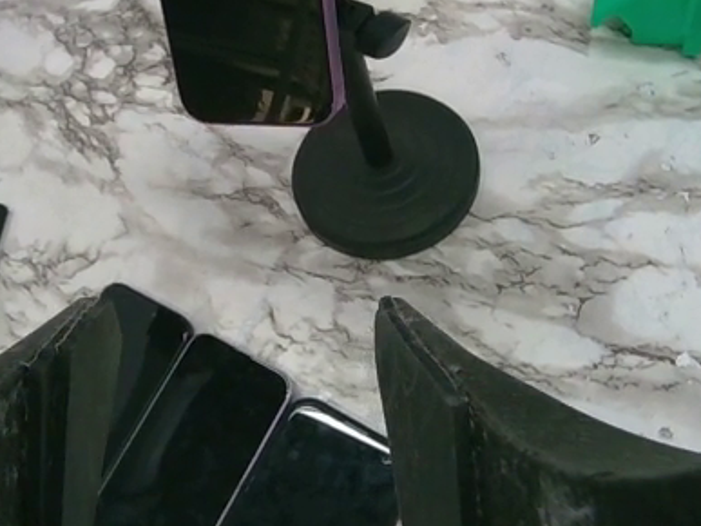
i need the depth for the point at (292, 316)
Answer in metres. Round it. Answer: About 0.41 metres from the camera.
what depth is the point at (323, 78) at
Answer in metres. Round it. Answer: Maybe 0.25 metres.
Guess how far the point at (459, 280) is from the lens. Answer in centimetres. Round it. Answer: The depth is 40 centimetres.
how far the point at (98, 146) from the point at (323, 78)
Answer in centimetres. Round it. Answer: roughly 30 centimetres
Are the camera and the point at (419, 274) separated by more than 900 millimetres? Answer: nope
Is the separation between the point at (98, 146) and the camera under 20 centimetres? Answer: nope
